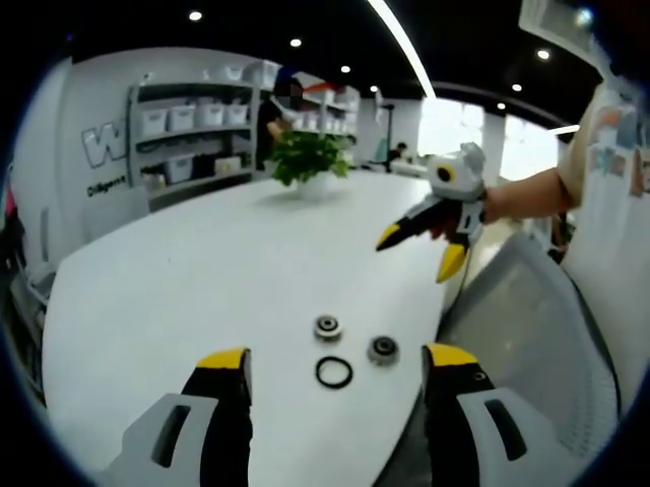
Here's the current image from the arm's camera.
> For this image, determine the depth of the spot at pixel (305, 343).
282 mm
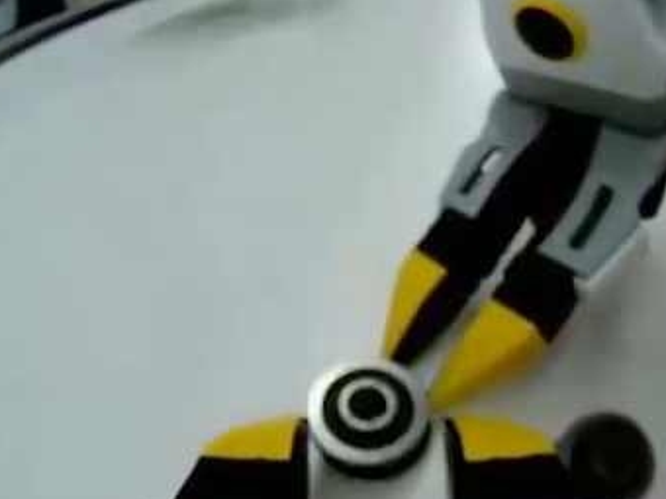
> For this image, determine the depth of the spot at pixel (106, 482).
128 mm
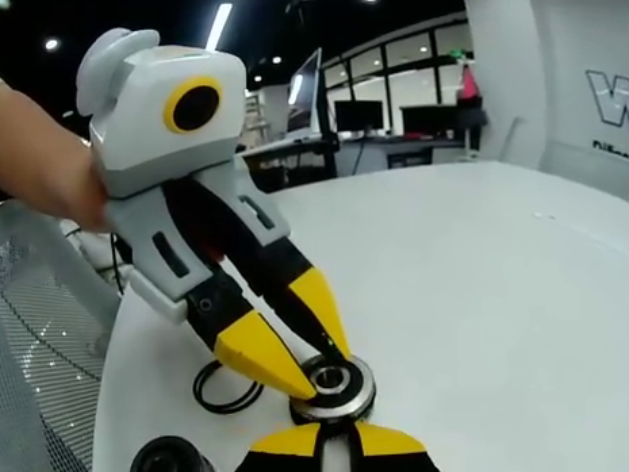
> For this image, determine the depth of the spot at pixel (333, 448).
104 mm
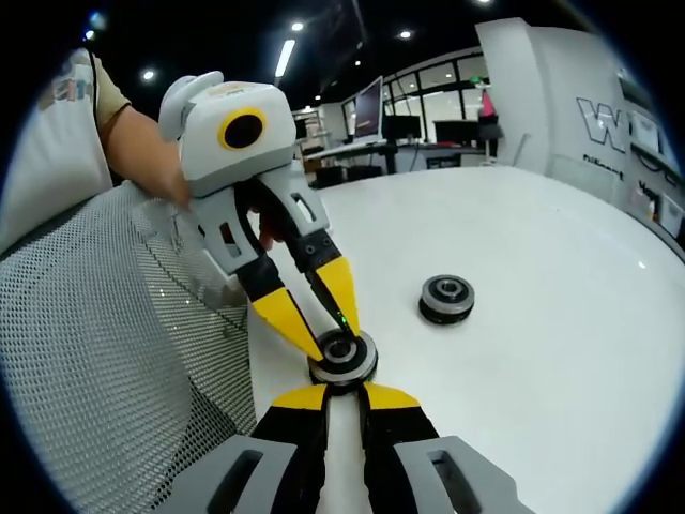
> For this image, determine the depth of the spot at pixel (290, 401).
86 mm
